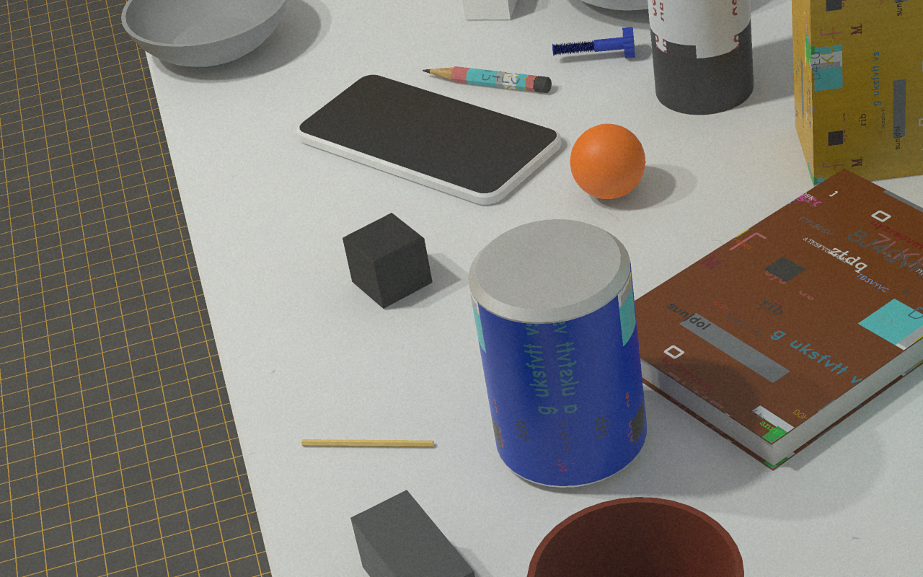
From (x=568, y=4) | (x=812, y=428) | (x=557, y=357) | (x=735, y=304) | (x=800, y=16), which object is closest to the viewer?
(x=557, y=357)

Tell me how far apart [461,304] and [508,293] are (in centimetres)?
17.7

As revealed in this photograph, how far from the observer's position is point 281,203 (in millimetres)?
1088

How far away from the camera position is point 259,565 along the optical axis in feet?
6.47

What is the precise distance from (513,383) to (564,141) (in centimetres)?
30.0

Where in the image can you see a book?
(792, 319)

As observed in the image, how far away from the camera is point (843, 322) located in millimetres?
908

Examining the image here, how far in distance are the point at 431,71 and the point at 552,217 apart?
17.8cm

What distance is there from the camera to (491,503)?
34.15 inches

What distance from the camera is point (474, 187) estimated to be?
1059mm

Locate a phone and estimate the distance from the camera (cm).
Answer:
[430, 138], 110.5 cm

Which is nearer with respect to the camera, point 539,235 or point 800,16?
point 539,235

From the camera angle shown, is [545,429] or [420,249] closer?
[545,429]

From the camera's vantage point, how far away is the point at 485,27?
121.7 centimetres

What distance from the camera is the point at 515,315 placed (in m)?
0.81

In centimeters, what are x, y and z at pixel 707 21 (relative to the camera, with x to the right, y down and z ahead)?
(14.2, -15.5, 106.0)

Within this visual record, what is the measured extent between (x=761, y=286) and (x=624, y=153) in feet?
0.41

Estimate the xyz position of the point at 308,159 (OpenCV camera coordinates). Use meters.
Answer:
(-0.094, -0.079, 1.121)

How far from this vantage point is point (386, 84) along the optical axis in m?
1.16
